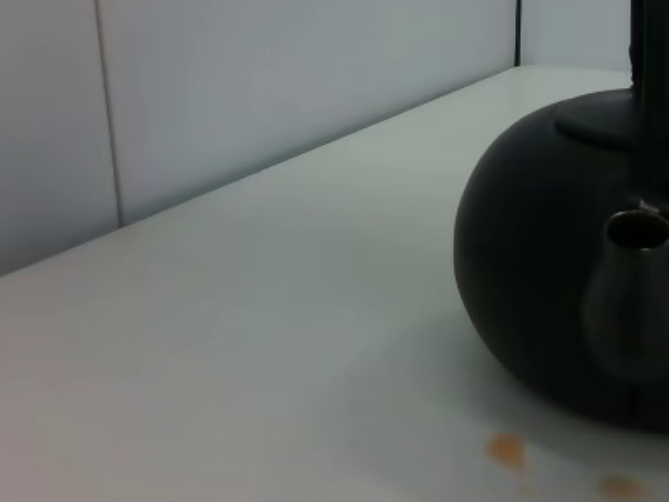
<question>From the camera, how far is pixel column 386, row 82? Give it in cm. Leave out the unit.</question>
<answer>66.4</answer>
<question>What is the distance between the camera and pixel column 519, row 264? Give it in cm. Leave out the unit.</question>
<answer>30.0</answer>
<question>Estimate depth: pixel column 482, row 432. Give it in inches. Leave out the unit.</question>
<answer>12.5</answer>
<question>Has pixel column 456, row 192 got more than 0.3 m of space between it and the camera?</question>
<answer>Yes</answer>
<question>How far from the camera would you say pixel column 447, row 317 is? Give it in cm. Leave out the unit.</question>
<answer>39.3</answer>
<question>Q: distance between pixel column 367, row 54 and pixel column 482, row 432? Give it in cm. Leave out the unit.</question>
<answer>37.1</answer>
